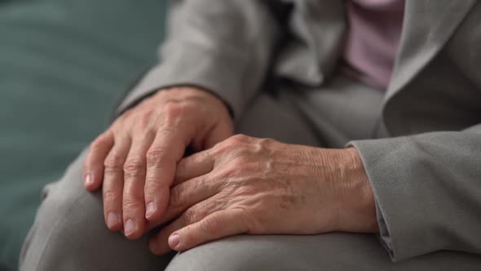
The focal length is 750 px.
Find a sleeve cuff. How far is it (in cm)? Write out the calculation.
Location: (395, 196)
Edge pixels: (379, 140), (412, 256)
Size in the image = √((412 − 379)² + (256 − 140)²) = 121 px
Physical size ≈ 9.2 cm
Depth = focal length × physical size ÷ size in the image = 750 × 9.2 ÷ 121 = 57.0 cm
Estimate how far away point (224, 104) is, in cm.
72.8
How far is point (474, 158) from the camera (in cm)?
58.2
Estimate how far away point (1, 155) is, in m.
0.831
